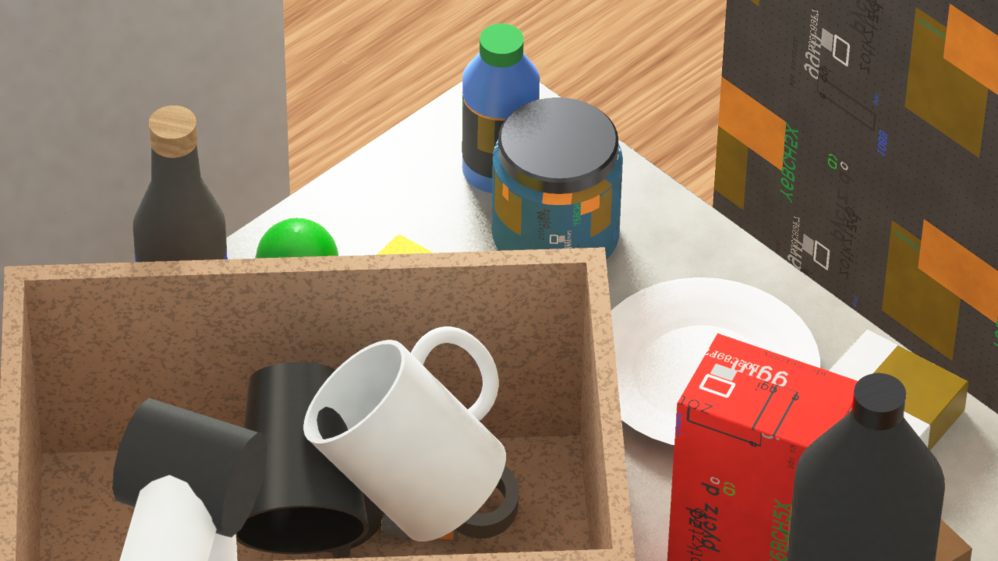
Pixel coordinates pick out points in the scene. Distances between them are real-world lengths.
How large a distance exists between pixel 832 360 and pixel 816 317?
0.040m

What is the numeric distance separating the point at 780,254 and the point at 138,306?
842mm

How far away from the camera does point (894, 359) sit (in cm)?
283.1

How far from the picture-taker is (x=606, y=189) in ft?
9.417

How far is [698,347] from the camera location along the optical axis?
287.2 cm

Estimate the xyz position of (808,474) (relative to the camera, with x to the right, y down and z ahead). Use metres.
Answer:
(0.180, 0.113, 2.480)

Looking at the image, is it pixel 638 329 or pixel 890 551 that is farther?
pixel 638 329

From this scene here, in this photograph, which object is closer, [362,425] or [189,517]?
[189,517]

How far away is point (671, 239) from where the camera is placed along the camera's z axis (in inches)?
115.96

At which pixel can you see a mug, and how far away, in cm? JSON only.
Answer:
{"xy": [412, 434], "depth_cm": 258.8}

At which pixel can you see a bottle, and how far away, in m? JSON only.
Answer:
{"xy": [493, 97], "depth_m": 2.909}

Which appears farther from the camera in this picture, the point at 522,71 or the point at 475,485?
the point at 522,71

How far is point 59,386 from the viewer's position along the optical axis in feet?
9.039

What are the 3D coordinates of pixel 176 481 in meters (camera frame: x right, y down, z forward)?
(-0.166, 0.104, 2.196)

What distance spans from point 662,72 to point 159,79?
908 mm

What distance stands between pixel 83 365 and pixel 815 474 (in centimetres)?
52.9

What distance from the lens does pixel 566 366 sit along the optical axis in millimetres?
2768

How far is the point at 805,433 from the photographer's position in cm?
258.4

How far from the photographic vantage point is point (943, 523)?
2.744m
